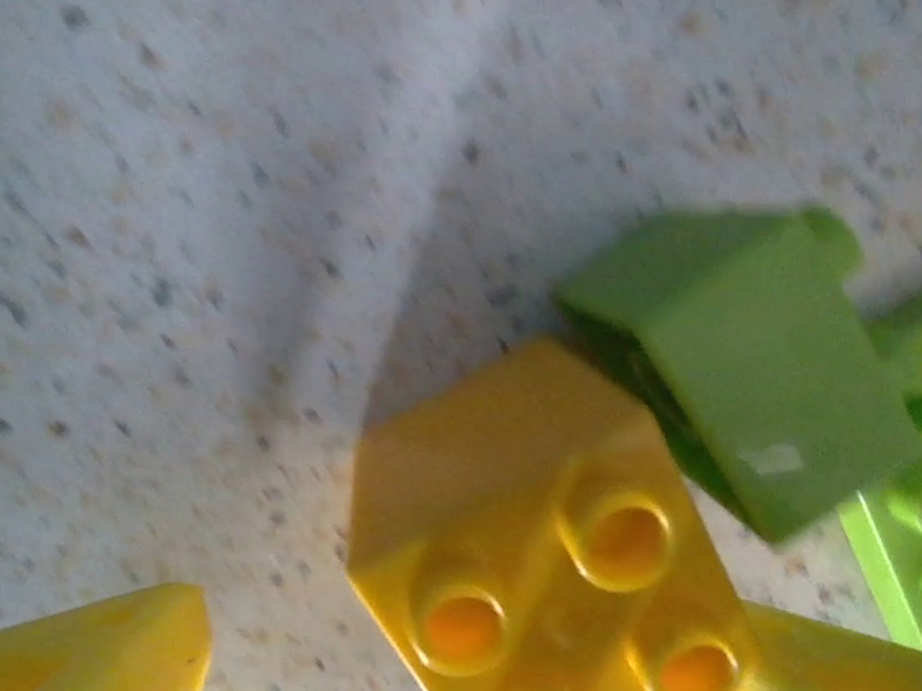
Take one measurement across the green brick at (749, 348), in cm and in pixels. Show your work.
True size ≈ 4.1 cm
Edge pixels: (660, 214), (847, 495)
Apparent size = sqrt((847 - 660)^2 + (495 - 214)^2) = 338 px
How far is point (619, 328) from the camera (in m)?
0.07
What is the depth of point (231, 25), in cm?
8.0
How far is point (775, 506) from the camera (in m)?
0.07
